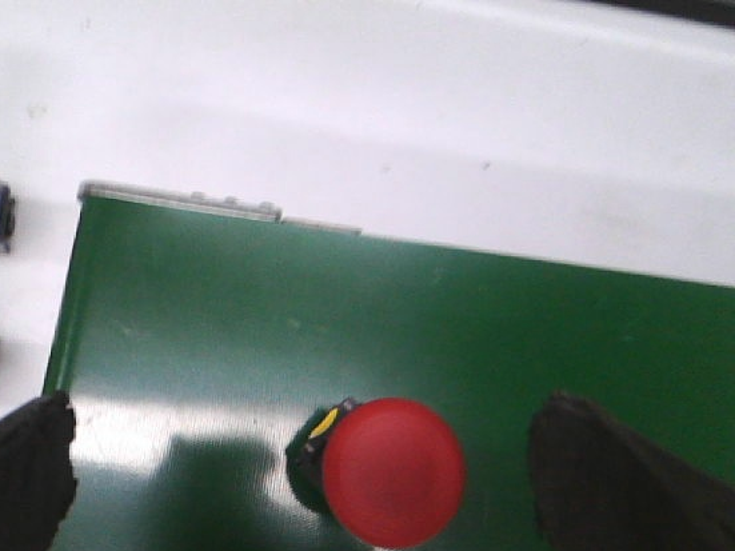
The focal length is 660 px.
> Does the end effector need a leftward or rightward shift to align with the red button at <392, 456>?
Right!
